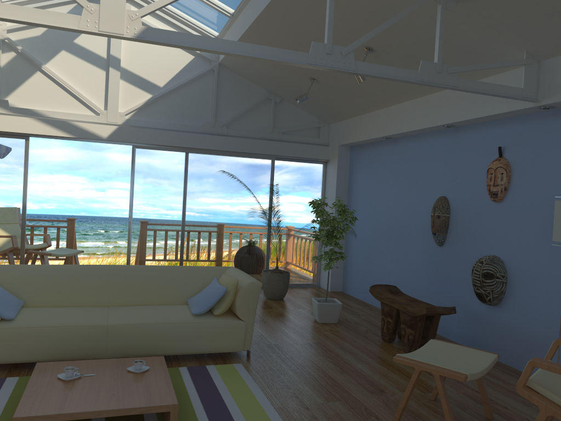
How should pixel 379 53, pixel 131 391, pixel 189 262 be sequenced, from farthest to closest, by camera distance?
pixel 189 262 → pixel 379 53 → pixel 131 391

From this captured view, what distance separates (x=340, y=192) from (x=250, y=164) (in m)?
1.41

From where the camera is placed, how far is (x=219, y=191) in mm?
7076

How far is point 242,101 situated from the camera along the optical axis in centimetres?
717

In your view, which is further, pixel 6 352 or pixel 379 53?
pixel 379 53

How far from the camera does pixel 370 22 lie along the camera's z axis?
433 cm

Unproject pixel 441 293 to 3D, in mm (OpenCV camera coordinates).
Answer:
(1713, 884, 5176)

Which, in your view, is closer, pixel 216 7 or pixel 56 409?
pixel 56 409

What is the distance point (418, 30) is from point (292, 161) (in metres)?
3.57

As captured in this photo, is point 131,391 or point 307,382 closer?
point 131,391

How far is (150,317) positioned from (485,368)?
244 centimetres

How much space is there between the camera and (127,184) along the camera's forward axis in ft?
42.5

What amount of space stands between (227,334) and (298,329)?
131 centimetres

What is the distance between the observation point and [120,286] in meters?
4.30

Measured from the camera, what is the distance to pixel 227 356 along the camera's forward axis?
4102 millimetres

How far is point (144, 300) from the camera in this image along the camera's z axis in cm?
435

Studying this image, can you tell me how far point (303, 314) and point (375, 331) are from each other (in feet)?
3.06

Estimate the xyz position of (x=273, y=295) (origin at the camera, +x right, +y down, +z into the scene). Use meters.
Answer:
(-0.09, 1.12, 6.42)

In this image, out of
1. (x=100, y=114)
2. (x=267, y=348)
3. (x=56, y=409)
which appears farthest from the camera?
(x=100, y=114)

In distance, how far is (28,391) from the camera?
268 cm

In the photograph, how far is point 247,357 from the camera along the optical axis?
13.4 ft

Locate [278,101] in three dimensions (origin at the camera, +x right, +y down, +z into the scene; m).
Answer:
(-0.03, -1.63, 7.29)

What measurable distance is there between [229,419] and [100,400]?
0.76m
